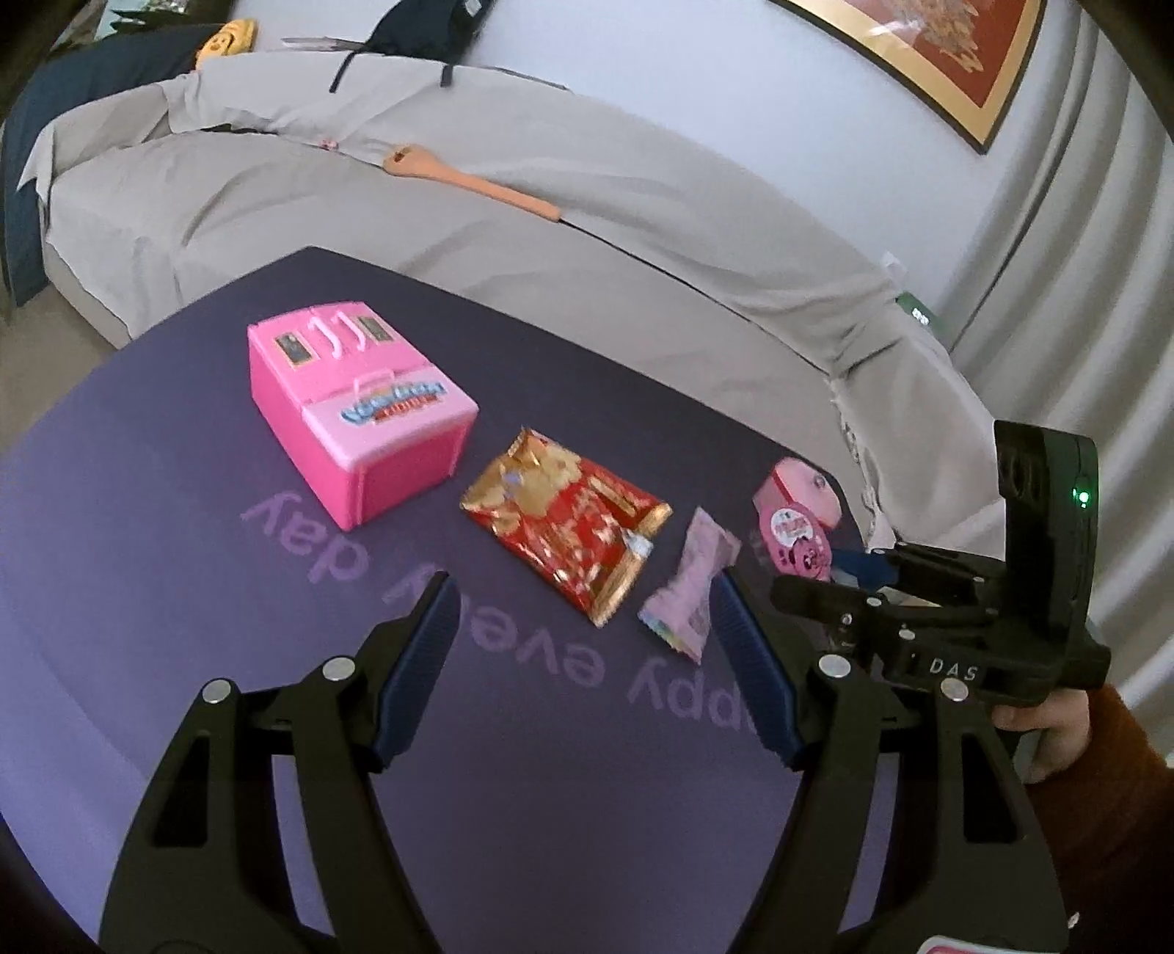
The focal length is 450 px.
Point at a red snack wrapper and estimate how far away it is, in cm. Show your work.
Pixel: (565, 520)
Edge pixels: (502, 453), (639, 571)
Span in the image = √((639 − 502)² + (571 − 453)²) = 181 px
Actual span ≈ 9.0 cm
Distance from the camera = focal length × actual span ÷ span in the image = 450 × 9.0 ÷ 181 = 22.4 cm
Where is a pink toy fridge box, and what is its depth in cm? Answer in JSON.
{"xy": [359, 411], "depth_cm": 16.3}
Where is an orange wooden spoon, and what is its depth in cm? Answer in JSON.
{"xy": [469, 180], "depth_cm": 76.2}
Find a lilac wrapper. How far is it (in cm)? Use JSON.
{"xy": [694, 588], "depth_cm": 20.5}
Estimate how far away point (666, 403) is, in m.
0.380
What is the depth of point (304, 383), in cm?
16.0
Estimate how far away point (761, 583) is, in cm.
26.2
